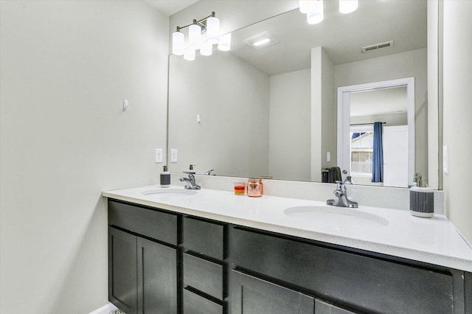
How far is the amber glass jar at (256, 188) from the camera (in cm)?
152.8
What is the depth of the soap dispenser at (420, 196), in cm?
99.3
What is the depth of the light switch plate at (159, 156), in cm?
212.1
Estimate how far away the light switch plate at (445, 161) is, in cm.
100.2
